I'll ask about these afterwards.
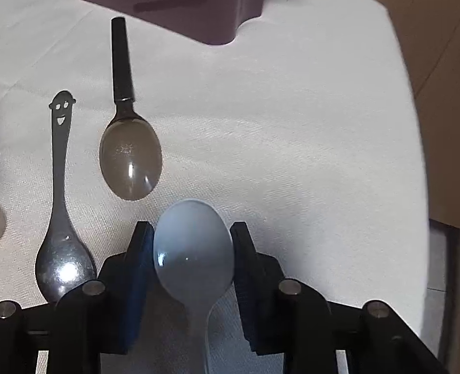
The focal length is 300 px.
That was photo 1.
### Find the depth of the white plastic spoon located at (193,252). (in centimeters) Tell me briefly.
It's roughly 11.0 centimetres from the lens.

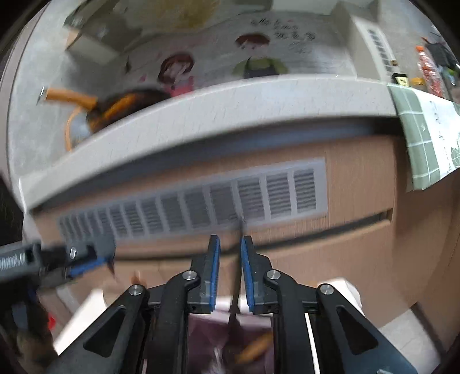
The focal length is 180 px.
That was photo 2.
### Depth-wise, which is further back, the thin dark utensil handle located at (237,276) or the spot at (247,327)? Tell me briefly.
The thin dark utensil handle located at (237,276), I'd say.

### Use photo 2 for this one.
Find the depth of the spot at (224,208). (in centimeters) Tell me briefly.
24.1 centimetres.

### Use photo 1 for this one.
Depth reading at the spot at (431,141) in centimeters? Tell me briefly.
The spot at (431,141) sits about 44.3 centimetres away.

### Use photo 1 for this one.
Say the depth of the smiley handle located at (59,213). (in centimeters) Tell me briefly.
Its depth is about 13.0 centimetres.

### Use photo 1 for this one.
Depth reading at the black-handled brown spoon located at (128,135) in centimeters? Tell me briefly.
It's 15.0 centimetres away.

